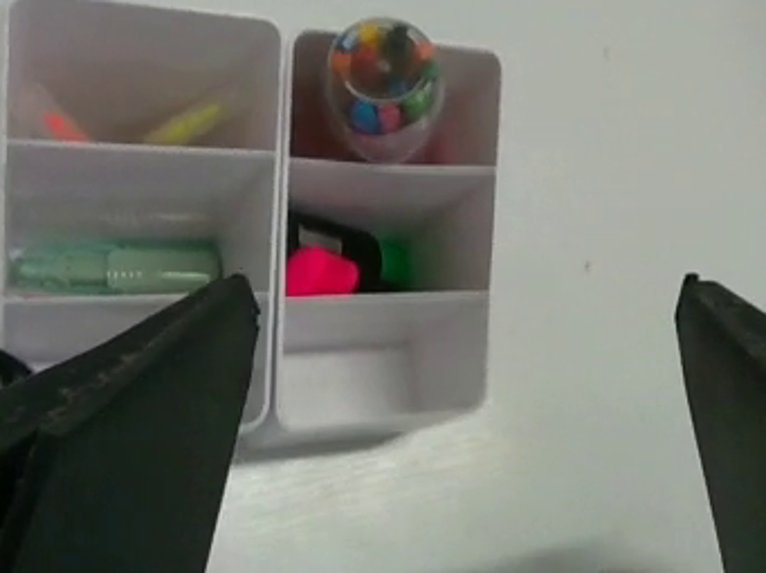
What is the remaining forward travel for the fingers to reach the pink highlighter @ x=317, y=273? About 4.9 inches.
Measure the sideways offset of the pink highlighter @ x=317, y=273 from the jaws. 2.7 inches left.
